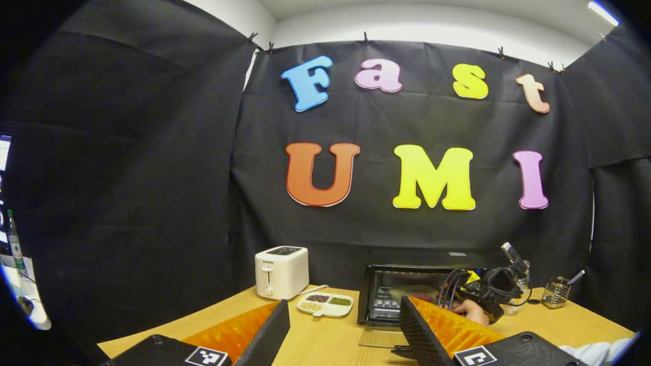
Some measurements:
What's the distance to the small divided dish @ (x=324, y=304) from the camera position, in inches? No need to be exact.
Approximately 23 inches.
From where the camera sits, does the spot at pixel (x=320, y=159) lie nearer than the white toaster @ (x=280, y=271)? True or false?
False.
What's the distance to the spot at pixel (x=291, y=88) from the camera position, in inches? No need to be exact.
Approximately 42 inches.
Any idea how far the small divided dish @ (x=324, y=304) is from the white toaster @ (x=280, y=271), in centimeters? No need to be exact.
Approximately 16 centimeters.
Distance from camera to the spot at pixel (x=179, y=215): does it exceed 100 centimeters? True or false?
False.
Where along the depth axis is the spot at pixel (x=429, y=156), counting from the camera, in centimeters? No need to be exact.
Approximately 87 centimeters.
